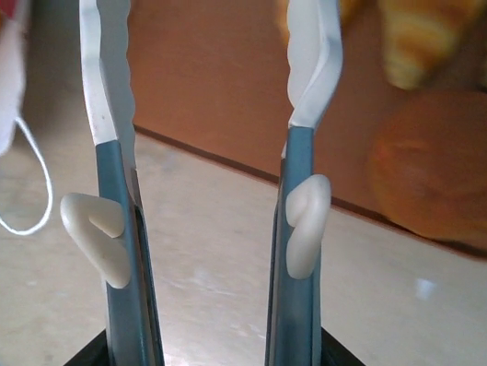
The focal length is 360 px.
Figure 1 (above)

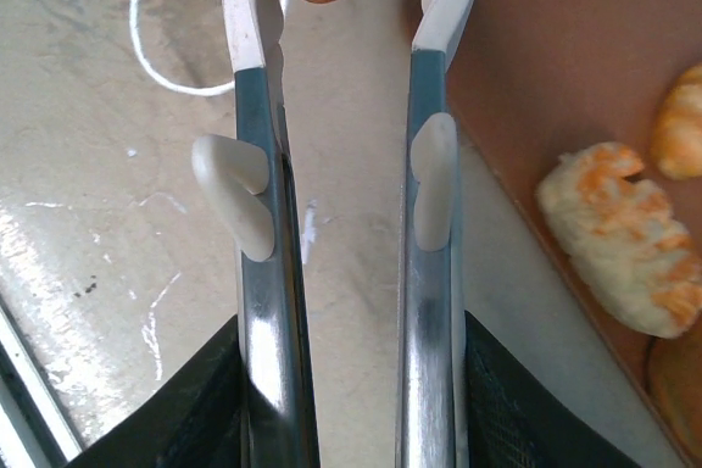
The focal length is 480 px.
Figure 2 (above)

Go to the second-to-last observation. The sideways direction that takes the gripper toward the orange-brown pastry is right.
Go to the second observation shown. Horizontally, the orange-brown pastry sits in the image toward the right.
